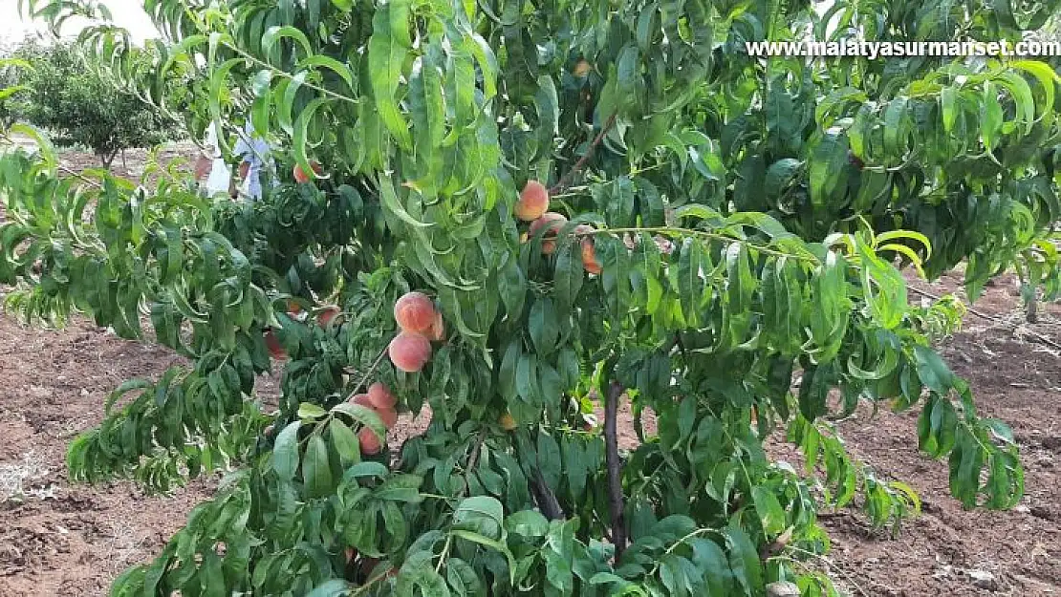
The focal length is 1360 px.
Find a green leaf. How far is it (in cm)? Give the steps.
Location: (316, 468)
Endpoints: (314, 434), (318, 497)
Span in pixels = √((318 - 314)² + (497 - 434)²) = 63 px
Physical span ≈ 9.5 cm
Depth = focal length × physical span / span in pixels = 1360 × 9.5 / 63 = 205.1 cm
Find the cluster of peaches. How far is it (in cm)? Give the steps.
Location: (403, 358)
Endpoints: (363, 452), (426, 297)
Span in pixels = √((426 - 363)² + (452 - 297)²) = 167 px
Physical span ≈ 27.2 cm
Depth = focal length × physical span / span in pixels = 1360 × 27.2 / 167 = 221.5 cm
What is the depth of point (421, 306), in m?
2.172
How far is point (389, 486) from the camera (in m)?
2.189
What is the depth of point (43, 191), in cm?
220.8
